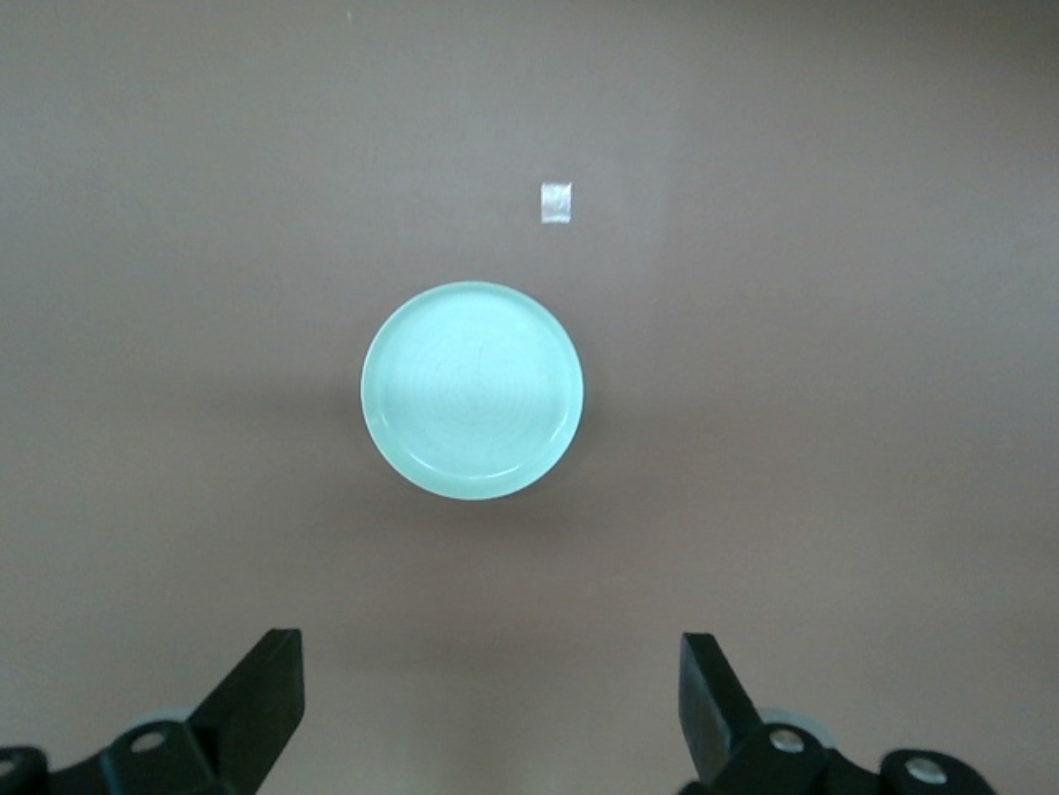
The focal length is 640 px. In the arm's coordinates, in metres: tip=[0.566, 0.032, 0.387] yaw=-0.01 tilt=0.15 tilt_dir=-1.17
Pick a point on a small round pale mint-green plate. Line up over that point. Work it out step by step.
Small round pale mint-green plate: pixel (472, 385)
Going straight down, the gripper lands at: (493, 373)
Offset right in the picture ≈ -0.019 m
Offset up in the picture ≈ -0.009 m
Picture right, in the arm's axes = (cos(yaw), sin(yaw)) = (cos(-0.01), sin(-0.01)) = (1.000, -0.010)
Picture up, in the arm's axes = (-sin(yaw), cos(yaw)) = (0.010, 1.000)
Move = offset right · picture right + offset up · picture up = -0.019 · (1.000, -0.010) + (-0.009) · (0.010, 1.000) = (-0.019, -0.009) m
Goal = tip + move = (0.566, 0.032) + (-0.019, -0.009) = (0.547, 0.023) m
Distance to move = √((-0.019)² + (-0.009)²) = 0.021 m
Lined up already (within 0.02 m)? 0.021 ≥ 0.02, so no
